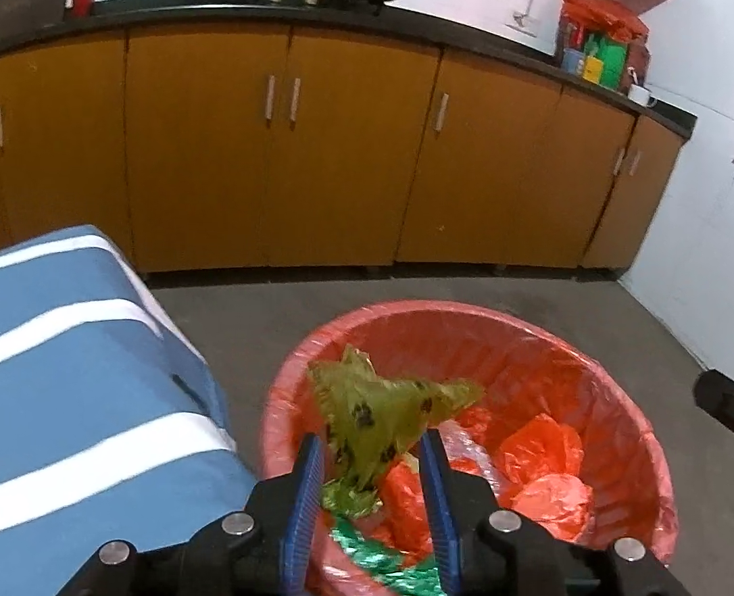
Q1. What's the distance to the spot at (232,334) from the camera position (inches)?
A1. Approximately 39.8 inches.

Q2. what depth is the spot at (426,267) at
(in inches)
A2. Approximately 56.1 inches.

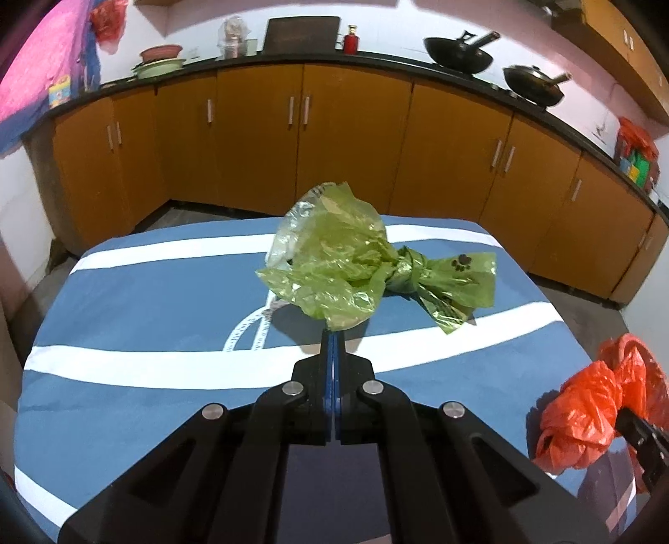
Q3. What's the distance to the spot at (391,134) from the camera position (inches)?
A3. Approximately 31.6 inches.

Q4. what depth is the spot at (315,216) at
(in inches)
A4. Approximately 6.1 inches.

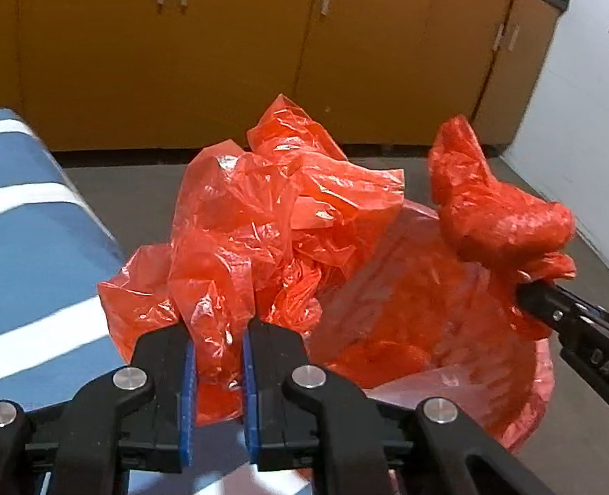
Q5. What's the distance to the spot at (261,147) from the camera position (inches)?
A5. Approximately 6.3 inches.

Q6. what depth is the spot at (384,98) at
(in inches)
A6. Approximately 51.8 inches.

